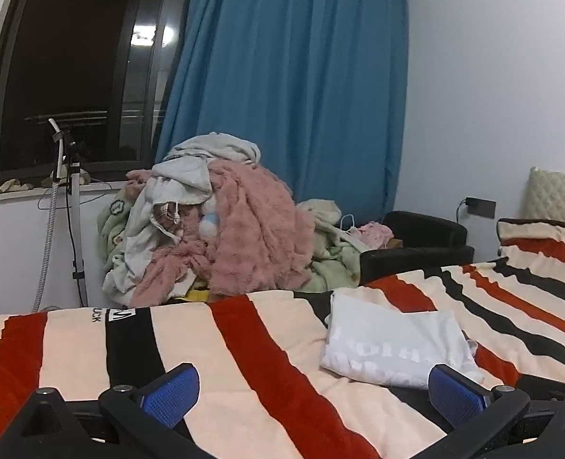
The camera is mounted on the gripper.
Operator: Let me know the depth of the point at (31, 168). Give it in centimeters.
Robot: 144.6 cm
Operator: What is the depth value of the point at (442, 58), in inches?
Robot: 70.8 in
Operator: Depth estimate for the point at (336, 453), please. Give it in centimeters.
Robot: 33.3 cm
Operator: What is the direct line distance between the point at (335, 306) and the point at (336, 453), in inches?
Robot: 12.6 in
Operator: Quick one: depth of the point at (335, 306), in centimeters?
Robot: 63.2 cm
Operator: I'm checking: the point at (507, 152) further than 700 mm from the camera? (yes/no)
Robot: Yes
